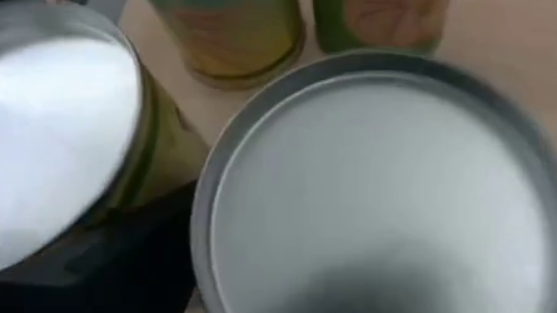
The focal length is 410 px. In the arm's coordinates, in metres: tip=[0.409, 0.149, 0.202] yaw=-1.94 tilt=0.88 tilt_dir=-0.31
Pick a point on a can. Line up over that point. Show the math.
Can: pixel (387, 205)
Spot straight below the gripper: (364, 204)
Error right in the image ≈ 0.003 m
Error up in the image ≈ -0.012 m
Image right, in the arm's axes = (cos(yaw), sin(yaw)) = (cos(-1.94), sin(-1.94)) = (-0.361, -0.933)
Image up, in the arm's axes = (-sin(yaw), cos(yaw)) = (0.933, -0.361)
Move = error right × image right + error up × image up = 0.003 × (-0.361, -0.933) + (-0.012) × (0.933, -0.361) = (-0.012, 0.002) m
Goal = tip + move = (0.409, 0.149) + (-0.012, 0.002) = (0.397, 0.151) m
Distance to move = √((-0.012)² + 0.002²) = 0.012 m
Lined up before moving (within 0.02 m)? 0.012 < 0.02, so yes
